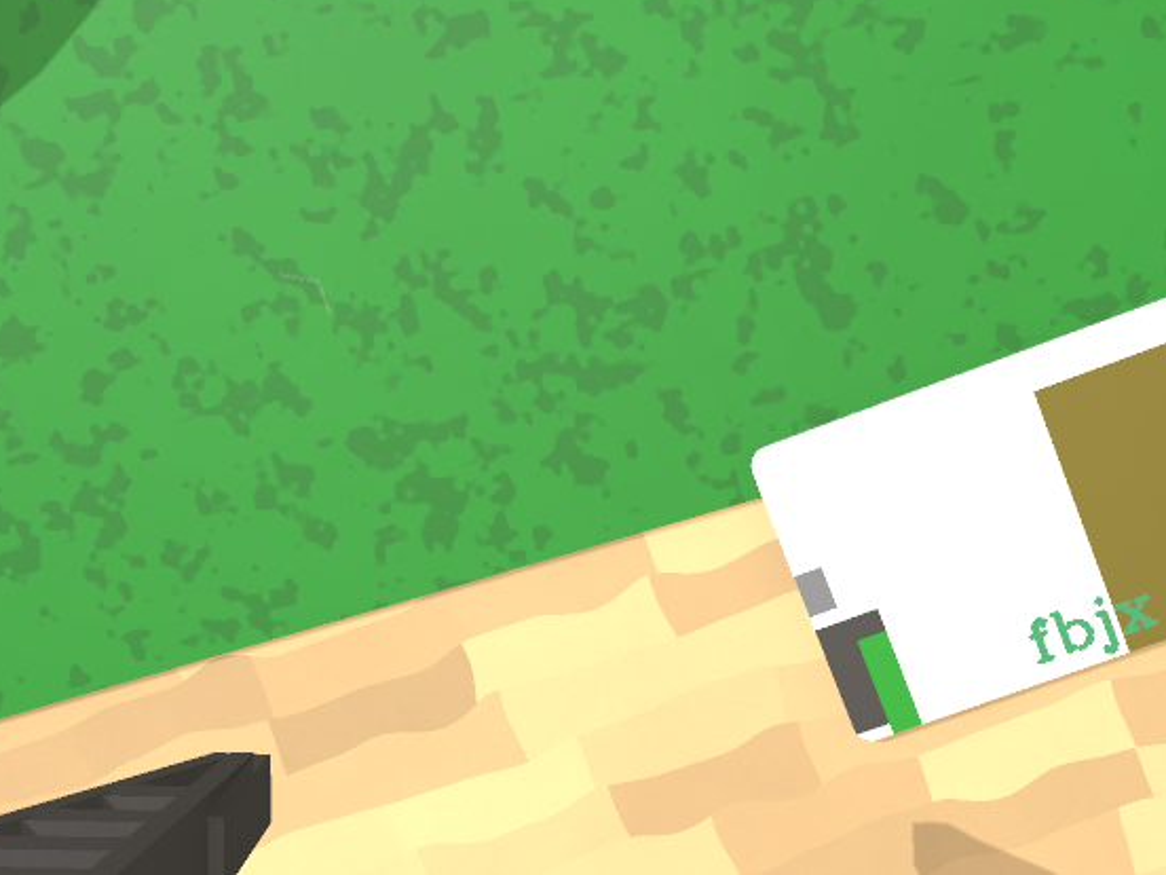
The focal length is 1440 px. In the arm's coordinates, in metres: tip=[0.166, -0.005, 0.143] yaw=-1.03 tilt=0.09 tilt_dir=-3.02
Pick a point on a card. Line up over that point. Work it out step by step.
Card: at (1052, 508)
Spot straight below the gripper: (746, 518)
Error right in the picture ≈ 0.050 m
Error up in the picture ≈ 0.003 m
Picture right, in the arm's axes = (cos(yaw), sin(yaw)) = (cos(-1.03), sin(-1.03)) = (0.515, -0.857)
Picture up, in the arm's axes = (-sin(yaw), cos(yaw)) = (0.857, 0.515)
Move = error right * picture right + error up * picture up = 0.050 * (0.515, -0.857) + 0.003 * (0.857, 0.515) = (0.028, -0.041) m
Target = tip + move = (0.166, -0.005) + (0.028, -0.041) = (0.194, -0.046) m
Distance to move = sqrt(0.028^2 + (-0.041)^2) = 0.050 m
Already lined up (within 0.02 m)? 0.050 >= 0.02, so no
